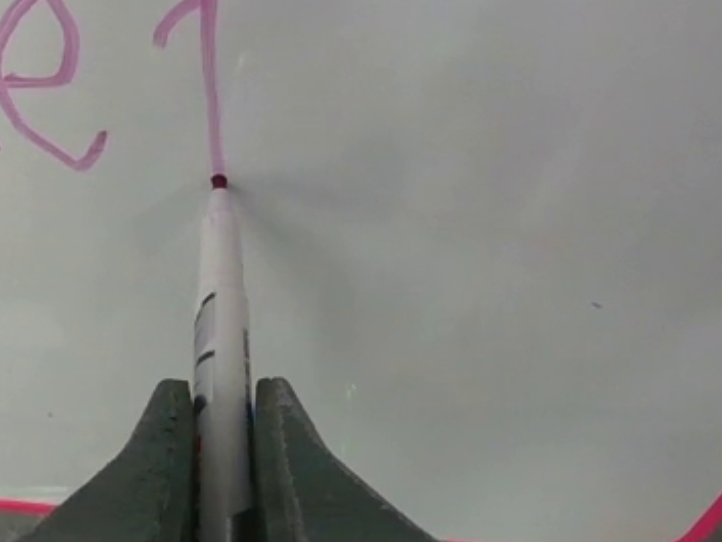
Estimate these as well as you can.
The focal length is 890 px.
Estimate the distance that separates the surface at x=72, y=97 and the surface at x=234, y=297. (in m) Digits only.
0.052
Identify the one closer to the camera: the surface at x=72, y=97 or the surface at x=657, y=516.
surface at x=72, y=97
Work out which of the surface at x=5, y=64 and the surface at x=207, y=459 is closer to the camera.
surface at x=207, y=459
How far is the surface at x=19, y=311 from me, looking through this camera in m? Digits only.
0.213
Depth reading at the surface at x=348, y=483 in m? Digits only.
0.099
